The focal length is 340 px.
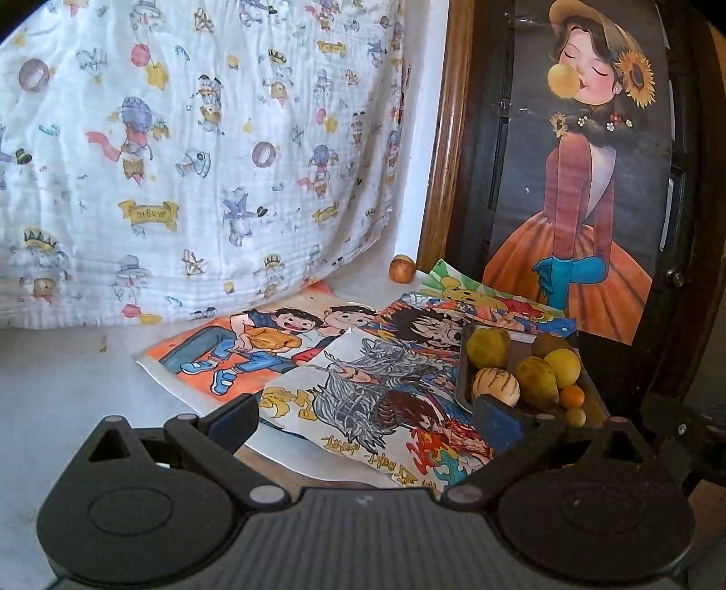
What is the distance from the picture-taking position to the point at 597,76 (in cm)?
69.0

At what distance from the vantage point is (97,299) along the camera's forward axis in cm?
25.2

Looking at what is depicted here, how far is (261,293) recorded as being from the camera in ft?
1.48

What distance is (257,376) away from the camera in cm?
33.7

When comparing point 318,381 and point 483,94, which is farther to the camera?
point 483,94

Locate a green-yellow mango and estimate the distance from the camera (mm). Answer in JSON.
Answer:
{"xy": [536, 381], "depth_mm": 345}

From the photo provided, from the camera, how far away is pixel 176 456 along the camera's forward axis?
78mm

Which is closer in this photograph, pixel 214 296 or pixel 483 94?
pixel 214 296

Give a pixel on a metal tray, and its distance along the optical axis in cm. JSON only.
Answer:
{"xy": [464, 377], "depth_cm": 39.1}

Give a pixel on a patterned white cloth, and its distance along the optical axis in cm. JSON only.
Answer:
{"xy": [204, 150], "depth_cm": 30.8}

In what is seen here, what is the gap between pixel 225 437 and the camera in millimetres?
102

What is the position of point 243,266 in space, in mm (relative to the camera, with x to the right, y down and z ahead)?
(-154, -61, 402)

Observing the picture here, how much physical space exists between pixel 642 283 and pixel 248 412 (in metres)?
1.19

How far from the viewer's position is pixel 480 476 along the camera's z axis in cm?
6.3

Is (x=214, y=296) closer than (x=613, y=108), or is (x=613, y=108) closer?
(x=214, y=296)

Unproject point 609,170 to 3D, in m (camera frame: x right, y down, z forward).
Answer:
(0.768, -0.457, 0.781)

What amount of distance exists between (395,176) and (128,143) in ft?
2.26

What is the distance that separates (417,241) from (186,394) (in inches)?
29.53

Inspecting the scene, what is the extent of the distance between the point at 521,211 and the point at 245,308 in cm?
89.2

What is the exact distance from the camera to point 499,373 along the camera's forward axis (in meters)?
0.33

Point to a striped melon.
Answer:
(496, 386)

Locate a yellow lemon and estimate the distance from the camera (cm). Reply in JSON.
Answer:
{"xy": [563, 366], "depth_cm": 38.2}
